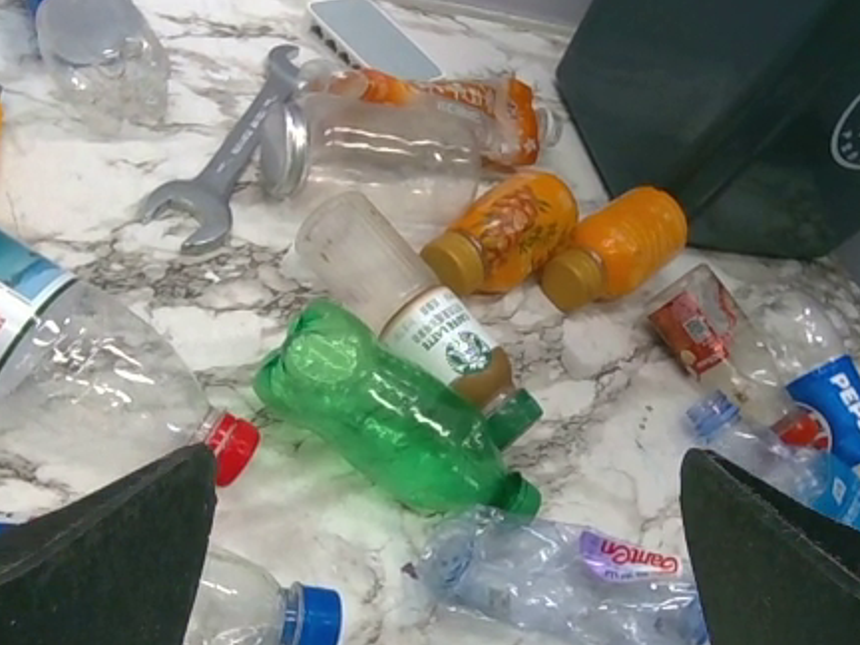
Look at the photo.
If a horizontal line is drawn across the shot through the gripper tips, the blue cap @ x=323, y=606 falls below it.
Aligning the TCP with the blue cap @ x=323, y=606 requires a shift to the left.
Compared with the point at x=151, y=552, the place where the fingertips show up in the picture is higher.
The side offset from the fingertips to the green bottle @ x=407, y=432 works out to 2.9 centimetres left.
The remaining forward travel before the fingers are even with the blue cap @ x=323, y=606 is 4.8 centimetres.
